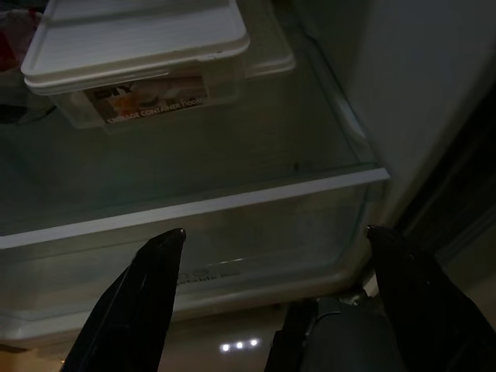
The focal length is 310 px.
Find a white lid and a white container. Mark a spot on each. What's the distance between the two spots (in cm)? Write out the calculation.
White lid: at (90, 43), depth ~ 21.7 cm
White container: at (176, 48), depth ~ 20.7 cm
Gap across the image ~ 6.2 cm
Depth gap = 21.7 - 20.7 = 1.0 cm
Total distance = sqrt(gap across the image**2 + depth gap**2) = sqrt(6.2**2 + 1.0**2) = 6.3 cm
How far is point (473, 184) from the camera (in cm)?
18.1
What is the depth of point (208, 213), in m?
0.242
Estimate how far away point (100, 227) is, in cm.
24.4
